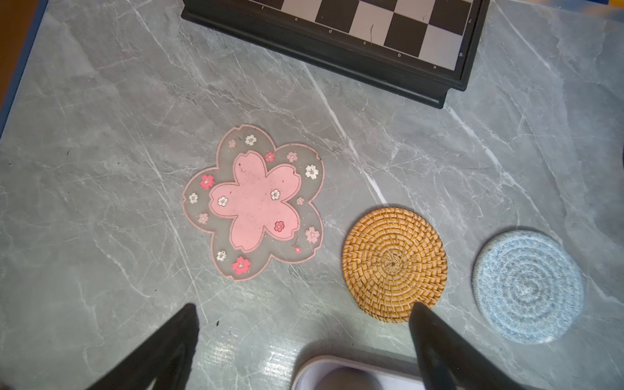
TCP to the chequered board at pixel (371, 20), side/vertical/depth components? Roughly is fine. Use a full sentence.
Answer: Seen from the gripper's frame, the fingertips reach the chequered board by moving 7 centimeters right, 13 centimeters up and 20 centimeters forward.
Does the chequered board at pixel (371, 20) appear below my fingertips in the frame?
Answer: No.
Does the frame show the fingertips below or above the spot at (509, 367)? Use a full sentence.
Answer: The fingertips appear above the spot at (509, 367) in the frame.
